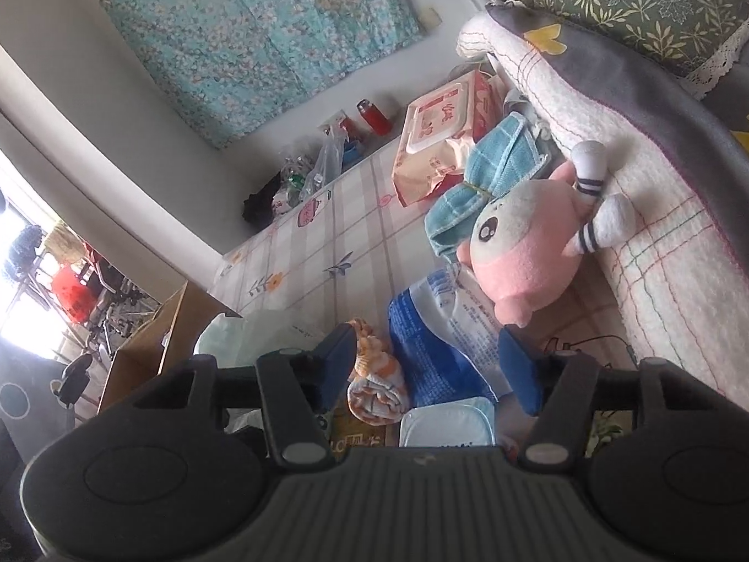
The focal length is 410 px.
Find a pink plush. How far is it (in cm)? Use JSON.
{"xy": [531, 237], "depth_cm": 24.4}
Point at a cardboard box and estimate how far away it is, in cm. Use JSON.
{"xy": [191, 309], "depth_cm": 46.8}
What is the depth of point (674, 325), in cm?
18.7
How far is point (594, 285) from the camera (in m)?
0.28
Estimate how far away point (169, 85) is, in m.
1.64
